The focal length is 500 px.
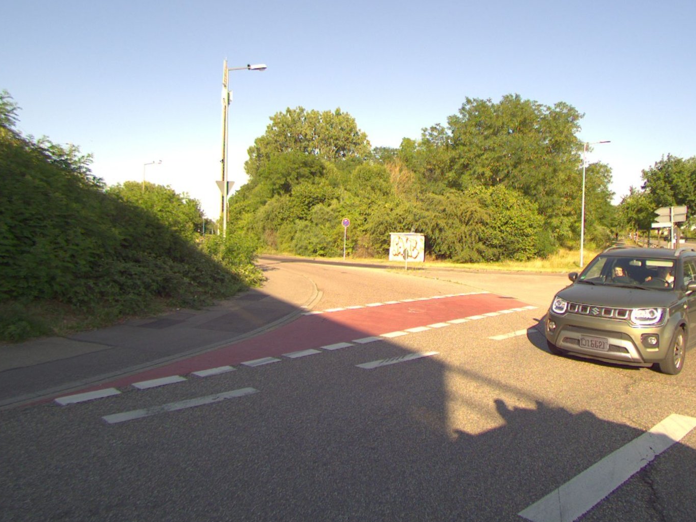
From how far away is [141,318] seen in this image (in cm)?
922

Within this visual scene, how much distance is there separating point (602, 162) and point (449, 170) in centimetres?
1393

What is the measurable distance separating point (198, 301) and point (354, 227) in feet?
106

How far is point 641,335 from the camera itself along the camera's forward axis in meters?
6.14

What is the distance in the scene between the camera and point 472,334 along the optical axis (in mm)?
8659

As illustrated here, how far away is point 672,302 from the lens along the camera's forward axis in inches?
245

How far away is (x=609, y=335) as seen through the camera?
637 centimetres

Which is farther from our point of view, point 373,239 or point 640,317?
point 373,239

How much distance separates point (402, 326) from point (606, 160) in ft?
151

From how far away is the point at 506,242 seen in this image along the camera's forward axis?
117 ft

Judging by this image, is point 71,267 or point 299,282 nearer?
point 71,267

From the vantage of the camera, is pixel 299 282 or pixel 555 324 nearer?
pixel 555 324

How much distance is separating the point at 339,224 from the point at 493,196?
12.6 metres

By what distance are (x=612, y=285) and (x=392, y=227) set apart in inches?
1264

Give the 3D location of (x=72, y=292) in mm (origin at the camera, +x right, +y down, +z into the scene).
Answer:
(-4633, 519, 8619)

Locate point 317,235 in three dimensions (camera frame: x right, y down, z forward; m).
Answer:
(-2.50, -2.06, 42.34)

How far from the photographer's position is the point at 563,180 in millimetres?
43499

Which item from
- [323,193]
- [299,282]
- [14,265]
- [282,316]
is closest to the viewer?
[14,265]

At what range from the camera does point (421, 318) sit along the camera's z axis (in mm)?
10195

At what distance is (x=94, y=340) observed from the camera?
7.45 metres

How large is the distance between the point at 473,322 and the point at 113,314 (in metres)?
6.52

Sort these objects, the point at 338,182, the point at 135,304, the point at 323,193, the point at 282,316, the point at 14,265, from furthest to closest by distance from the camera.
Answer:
the point at 338,182, the point at 323,193, the point at 282,316, the point at 135,304, the point at 14,265

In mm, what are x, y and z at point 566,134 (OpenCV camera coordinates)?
(19362, -10775, 43876)
